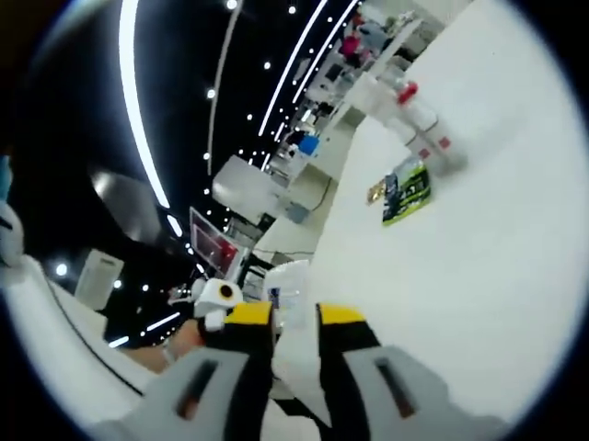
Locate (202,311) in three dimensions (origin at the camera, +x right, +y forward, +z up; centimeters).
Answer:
(-13.8, 23.7, -13.8)

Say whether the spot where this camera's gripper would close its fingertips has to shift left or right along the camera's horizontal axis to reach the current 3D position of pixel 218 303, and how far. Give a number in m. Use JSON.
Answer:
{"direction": "left", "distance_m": 0.124}

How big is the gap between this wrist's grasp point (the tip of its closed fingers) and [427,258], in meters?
0.169

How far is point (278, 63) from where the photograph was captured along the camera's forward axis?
11.749 ft

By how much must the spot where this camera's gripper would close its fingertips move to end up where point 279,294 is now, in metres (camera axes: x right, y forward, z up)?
(-0.027, 0.044, -0.016)

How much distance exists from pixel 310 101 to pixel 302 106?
12.09 inches

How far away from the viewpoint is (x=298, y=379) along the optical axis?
263 mm

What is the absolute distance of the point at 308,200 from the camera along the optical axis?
12.625ft

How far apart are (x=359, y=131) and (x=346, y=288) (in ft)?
2.746

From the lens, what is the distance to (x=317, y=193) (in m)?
3.864

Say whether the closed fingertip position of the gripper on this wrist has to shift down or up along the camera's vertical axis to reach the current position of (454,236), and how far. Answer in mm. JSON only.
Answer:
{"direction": "up", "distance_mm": 34}

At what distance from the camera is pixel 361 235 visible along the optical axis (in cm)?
39.0

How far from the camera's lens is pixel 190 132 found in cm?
283.6

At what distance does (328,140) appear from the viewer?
2.539 meters

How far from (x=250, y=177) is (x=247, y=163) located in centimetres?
46.5

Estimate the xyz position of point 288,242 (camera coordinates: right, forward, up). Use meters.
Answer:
(-0.079, 2.056, -0.252)

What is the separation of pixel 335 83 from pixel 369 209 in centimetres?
558.7

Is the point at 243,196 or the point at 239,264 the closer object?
the point at 239,264

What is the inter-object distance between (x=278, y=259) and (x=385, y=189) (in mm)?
1766

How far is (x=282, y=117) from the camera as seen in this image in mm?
5283

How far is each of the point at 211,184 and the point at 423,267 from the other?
5.339 metres

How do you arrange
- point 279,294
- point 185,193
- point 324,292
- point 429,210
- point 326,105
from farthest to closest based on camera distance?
point 326,105 → point 185,193 → point 324,292 → point 429,210 → point 279,294

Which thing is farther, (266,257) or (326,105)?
(326,105)

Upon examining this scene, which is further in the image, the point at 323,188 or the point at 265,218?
the point at 265,218

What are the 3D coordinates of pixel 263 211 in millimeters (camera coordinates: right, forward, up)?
(-798, 4736, 171)

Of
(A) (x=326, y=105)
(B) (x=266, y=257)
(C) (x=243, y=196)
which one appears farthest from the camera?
(A) (x=326, y=105)

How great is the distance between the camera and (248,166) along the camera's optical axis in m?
4.839
